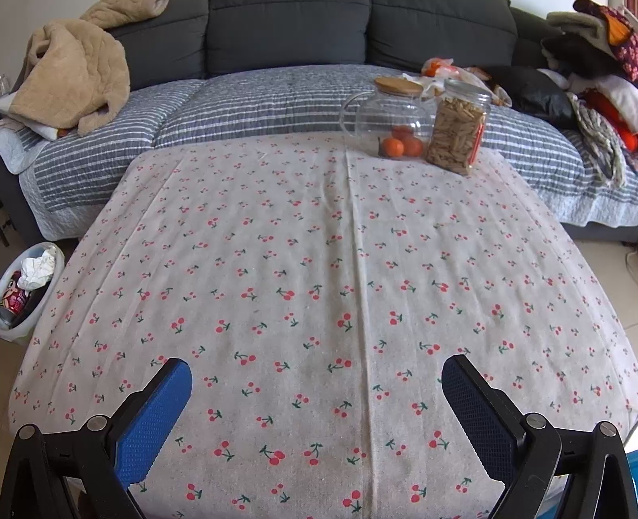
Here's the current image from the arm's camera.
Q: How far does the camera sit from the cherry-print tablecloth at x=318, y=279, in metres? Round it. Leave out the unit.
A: 0.29
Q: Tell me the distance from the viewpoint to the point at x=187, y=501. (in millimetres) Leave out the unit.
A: 140
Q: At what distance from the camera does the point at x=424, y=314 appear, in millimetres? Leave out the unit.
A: 258
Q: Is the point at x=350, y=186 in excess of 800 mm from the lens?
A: no
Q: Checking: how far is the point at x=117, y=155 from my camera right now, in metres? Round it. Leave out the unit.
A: 0.54
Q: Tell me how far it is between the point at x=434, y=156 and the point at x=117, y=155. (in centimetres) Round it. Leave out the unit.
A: 68
